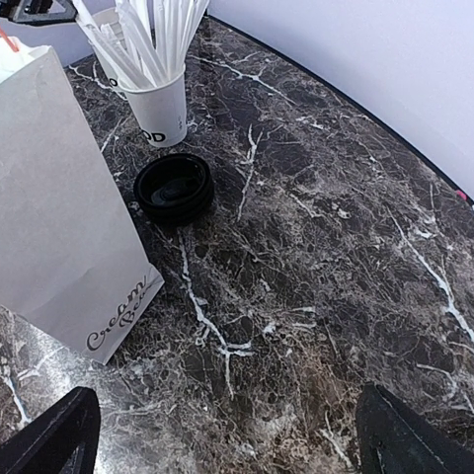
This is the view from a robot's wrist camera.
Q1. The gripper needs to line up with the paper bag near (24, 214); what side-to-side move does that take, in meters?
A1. 0.11m left

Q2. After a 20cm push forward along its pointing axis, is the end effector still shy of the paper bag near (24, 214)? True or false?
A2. false

